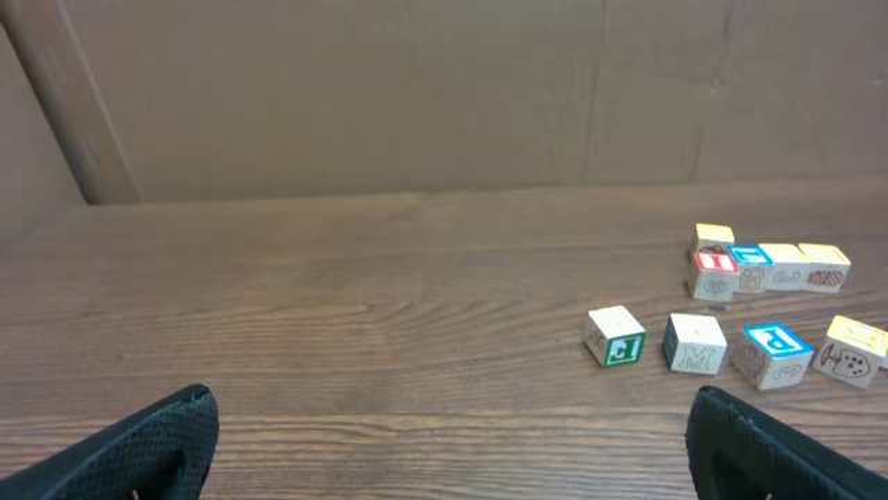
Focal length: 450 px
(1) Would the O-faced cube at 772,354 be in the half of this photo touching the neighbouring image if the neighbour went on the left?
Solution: no
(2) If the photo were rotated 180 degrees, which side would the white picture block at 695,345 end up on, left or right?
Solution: left
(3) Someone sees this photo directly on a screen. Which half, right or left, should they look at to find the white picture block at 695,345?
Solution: right
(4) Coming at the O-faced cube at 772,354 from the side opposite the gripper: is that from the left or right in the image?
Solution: right
